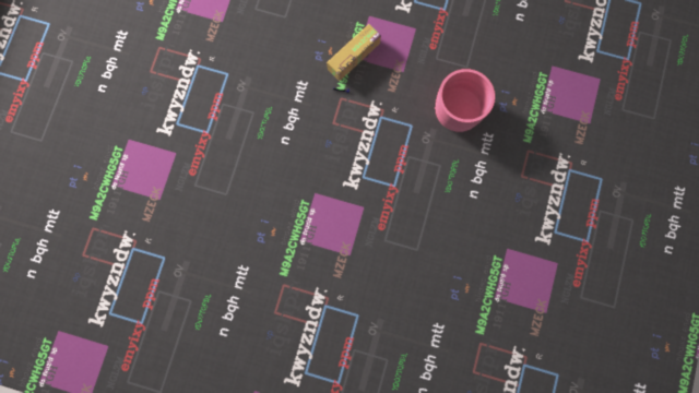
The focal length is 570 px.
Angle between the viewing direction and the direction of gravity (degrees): 9
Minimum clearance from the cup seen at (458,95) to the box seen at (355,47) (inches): 4
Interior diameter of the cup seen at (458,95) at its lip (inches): 2
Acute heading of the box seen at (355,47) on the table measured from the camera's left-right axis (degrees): 44
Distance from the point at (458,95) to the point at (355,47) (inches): 5
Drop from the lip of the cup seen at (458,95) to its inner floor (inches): 2
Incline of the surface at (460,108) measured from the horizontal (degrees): 0
